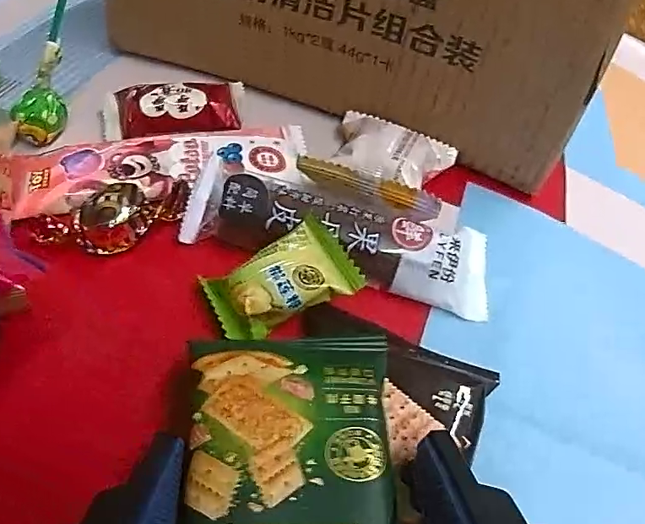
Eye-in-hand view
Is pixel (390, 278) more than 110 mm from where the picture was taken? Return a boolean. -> True
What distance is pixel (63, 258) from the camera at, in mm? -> 162 mm.
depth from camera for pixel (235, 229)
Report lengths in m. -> 0.170 m.
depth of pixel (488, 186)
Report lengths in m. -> 0.221 m.
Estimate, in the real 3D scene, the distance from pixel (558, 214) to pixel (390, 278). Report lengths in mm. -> 102 mm.
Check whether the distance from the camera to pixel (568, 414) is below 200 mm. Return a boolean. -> True
